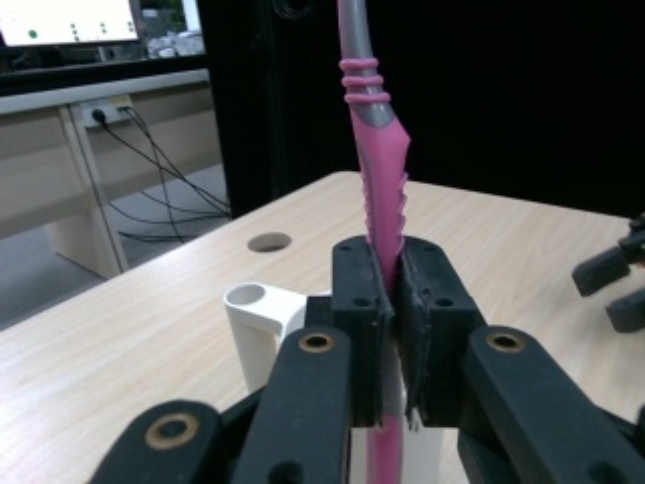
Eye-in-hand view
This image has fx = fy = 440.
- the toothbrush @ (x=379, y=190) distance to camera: 81 millimeters
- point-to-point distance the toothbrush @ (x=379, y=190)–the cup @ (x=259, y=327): 144 millimeters
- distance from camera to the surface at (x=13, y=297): 1663 millimeters
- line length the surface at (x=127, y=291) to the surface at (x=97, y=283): 1421 millimeters
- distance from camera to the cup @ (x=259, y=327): 210 millimeters
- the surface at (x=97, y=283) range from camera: 1683 millimeters
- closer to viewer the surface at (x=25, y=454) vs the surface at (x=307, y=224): the surface at (x=25, y=454)
